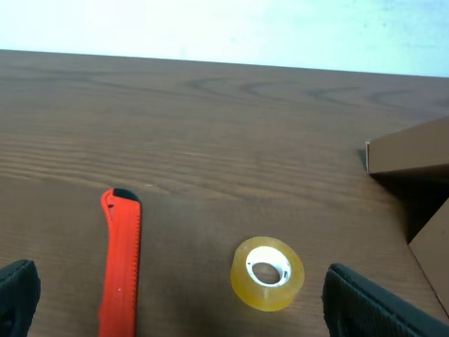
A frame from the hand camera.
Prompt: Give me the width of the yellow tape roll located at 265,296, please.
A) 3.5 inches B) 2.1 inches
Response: B)

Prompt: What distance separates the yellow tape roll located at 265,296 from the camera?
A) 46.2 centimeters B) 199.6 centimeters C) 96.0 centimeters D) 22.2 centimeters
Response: D)

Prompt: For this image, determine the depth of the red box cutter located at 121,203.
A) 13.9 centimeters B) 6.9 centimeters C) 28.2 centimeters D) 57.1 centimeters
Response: C)

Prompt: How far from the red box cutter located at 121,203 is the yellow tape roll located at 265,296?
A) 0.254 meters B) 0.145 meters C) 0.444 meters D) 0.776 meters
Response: B)

